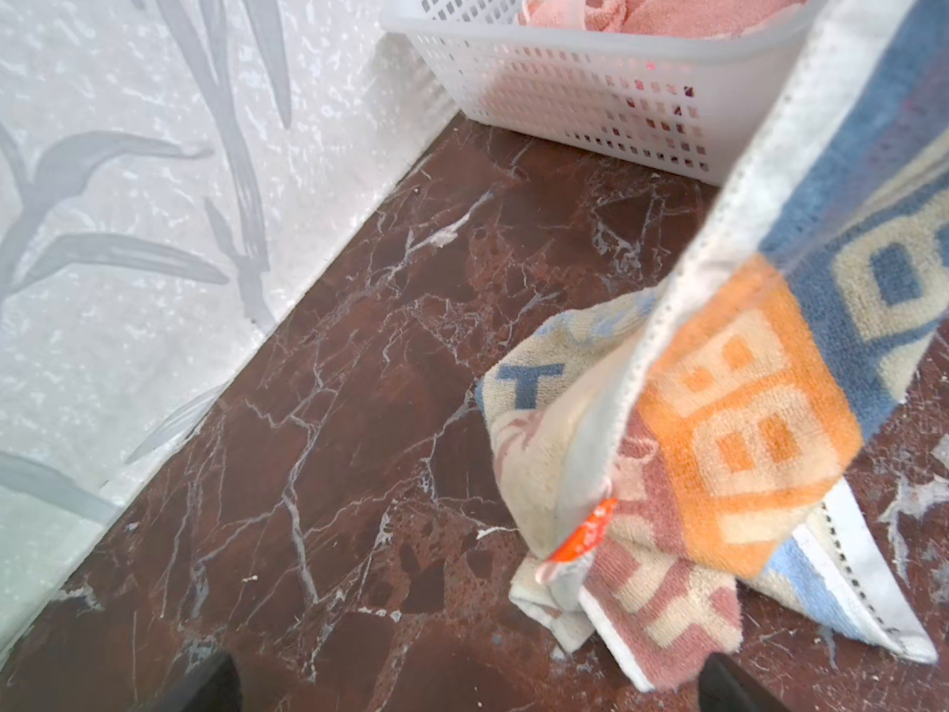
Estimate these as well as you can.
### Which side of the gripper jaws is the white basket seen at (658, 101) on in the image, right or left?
right

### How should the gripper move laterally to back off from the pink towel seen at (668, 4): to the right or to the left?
left

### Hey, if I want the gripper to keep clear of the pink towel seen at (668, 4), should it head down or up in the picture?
down

